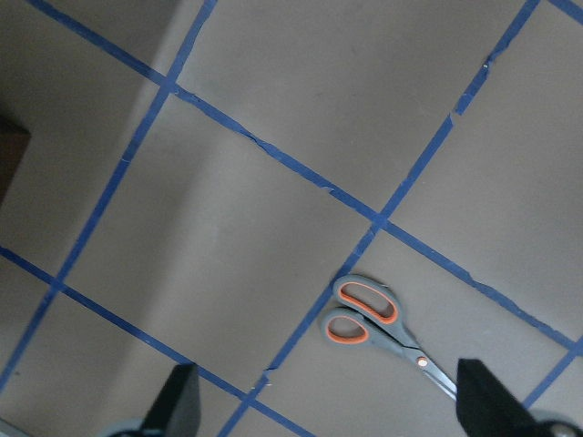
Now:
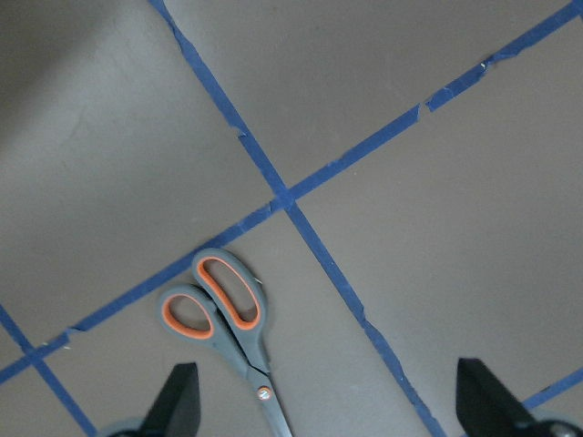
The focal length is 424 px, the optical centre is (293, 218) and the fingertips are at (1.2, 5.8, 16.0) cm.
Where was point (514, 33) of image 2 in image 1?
[498, 33]
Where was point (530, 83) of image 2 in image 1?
[526, 63]
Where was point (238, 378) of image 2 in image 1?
[398, 359]
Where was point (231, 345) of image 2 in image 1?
[385, 338]
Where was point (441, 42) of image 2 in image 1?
[447, 63]
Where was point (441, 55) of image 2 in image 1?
[451, 73]
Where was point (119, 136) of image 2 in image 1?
[248, 226]
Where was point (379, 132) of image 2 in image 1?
[428, 146]
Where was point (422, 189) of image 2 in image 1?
[477, 173]
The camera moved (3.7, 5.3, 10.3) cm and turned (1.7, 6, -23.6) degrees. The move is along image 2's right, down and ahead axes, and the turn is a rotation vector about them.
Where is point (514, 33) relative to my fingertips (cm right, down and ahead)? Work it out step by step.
In image 1: (498, 33)
Lens distortion: small
With the camera's turn undone = (498, 33) rotated by (-1.7, -6, 23.6) degrees = (495, 139)
Disparity in y = 139 − 33 = 106 px
Pixels from centre = 139 − 218 = -79 px
Depth = (focal length × move down − pixels from centre × move ahead) ÷ disparity = (424 × 5.3 − (-79) × 10.3) ÷ 106 = (2247.2 − (-813.7)) ÷ 106 = 3060.9 ÷ 106 = 28.9 cm
Right of the camera = (x − centre x) × depth ÷ focal length = (514 − 293) × 28.9 ÷ 424 = 15.1 cm
Down from the camera = (y − centre y) × depth ÷ focal length = (33 − 218) × 28.9 ÷ 424 = -12.6 cm
Offset = (right, down, depth) − fingertips = (15.1, -12.6, 28.9) − (1.2, 5.8, 16.0) = (13.9, -18.4, 12.9) cm
Between the fingers? no
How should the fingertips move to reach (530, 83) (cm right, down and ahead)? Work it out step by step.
In image 1: (526, 63)
Lens distortion: small
With the camera's turn undone = (526, 63) rotated by (-1.7, -6, 23.6) degrees = (507, 175)
Disparity in y = 175 − 83 = 92 px
Pixels from centre = 175 − 218 = -43 px
Depth = (focal length × move down − pixels from centre × move ahead) ÷ disparity = (424 × 5.3 − (-43) × 10.3) ÷ 92 = (2247.2 − (-442.9)) ÷ 92 = 2690.1 ÷ 92 = 29.2 cm
Right of the camera = (x − centre x) × depth ÷ focal length = (530 − 293) × 29.2 ÷ 424 = 16.3 cm
Down from the camera = (y − centre y) × depth ÷ focal length = (83 − 218) × 29.2 ÷ 424 = -9.3 cm
Offset = (right, down, depth) − fingertips = (16.3, -9.3, 29.2) − (1.2, 5.8, 16.0) = (15.1, -15.1, 13.2) cm
Between the fingers? no
